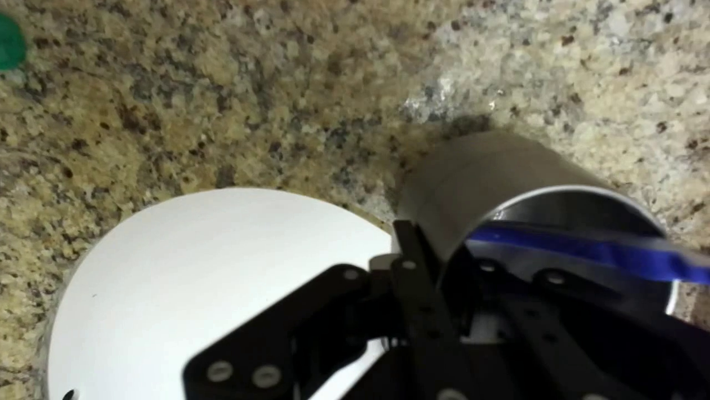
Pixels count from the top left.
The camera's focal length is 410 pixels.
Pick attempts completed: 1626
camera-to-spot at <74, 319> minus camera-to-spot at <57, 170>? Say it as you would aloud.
four centimetres
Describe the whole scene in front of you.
My black gripper is over a speckled tan and grey stone countertop, right at a silvery cup lying on its side with a blue object in its opening. A round white disc lies beside the cup. Part of a green object shows at the edge of the view.
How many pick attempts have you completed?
I have completed 1626 pick attempts.
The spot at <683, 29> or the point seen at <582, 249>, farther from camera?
the spot at <683, 29>
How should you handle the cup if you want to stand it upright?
Grip its rim gently and tilt slowly.
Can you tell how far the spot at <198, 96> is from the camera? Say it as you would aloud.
twenty-two centimetres
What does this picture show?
It shows a black gripper at a tipped-over silvery cup with something blue in its mouth, next to a round white disc on a speckled stone counter.
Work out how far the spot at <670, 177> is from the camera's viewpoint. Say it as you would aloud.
twenty-three centimetres
